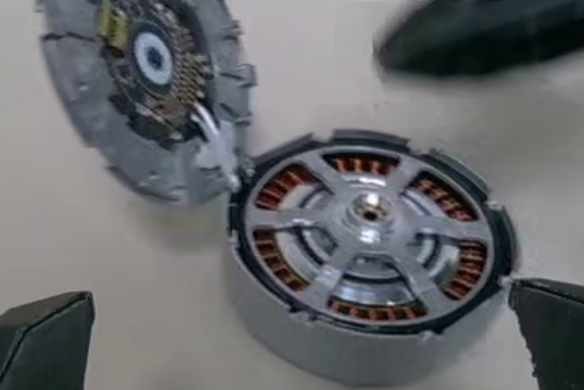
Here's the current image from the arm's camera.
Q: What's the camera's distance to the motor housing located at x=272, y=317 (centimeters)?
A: 16.5
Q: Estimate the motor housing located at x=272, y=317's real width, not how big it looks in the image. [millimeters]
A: 79
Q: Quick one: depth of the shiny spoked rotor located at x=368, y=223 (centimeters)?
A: 18.0
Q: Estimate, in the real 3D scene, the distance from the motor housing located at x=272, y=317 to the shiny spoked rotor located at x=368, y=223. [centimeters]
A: 4.1
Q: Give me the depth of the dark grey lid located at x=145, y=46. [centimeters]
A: 17.3
